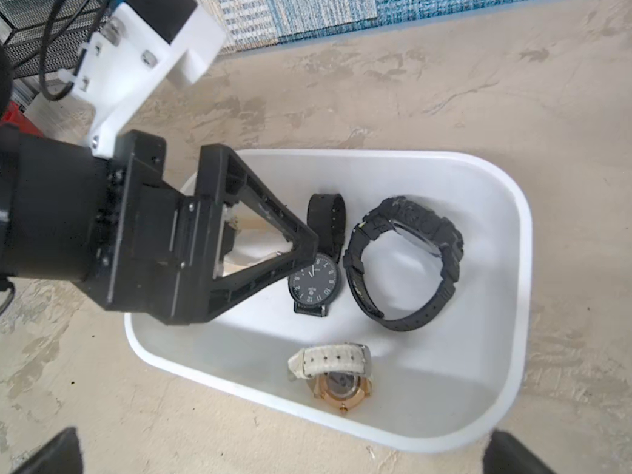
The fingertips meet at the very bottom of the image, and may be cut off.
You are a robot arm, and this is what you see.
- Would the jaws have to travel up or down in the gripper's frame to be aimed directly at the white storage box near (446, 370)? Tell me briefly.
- Shift down.
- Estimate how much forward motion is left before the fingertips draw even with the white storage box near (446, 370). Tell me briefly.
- 13.0 cm along the approach axis.
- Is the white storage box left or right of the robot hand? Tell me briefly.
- Pretty sure it's right.
